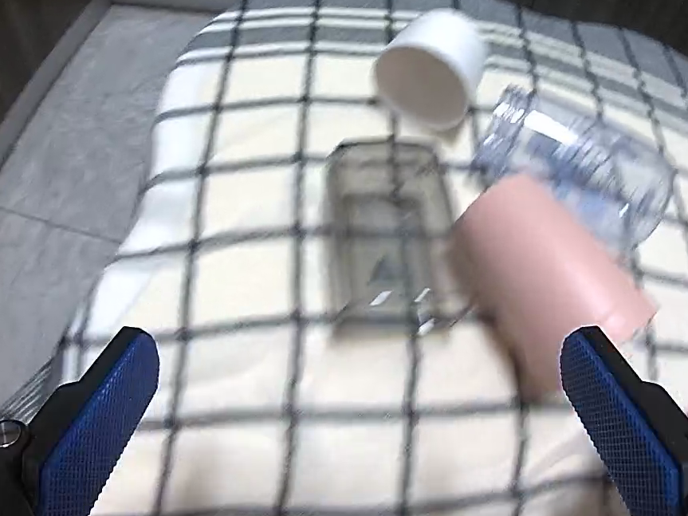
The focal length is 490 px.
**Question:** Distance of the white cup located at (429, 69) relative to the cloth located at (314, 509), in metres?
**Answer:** 0.259m

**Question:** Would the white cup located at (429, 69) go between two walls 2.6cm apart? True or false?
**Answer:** False

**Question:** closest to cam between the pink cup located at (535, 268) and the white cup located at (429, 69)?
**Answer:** The pink cup

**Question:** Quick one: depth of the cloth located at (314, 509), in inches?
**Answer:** 7.9in

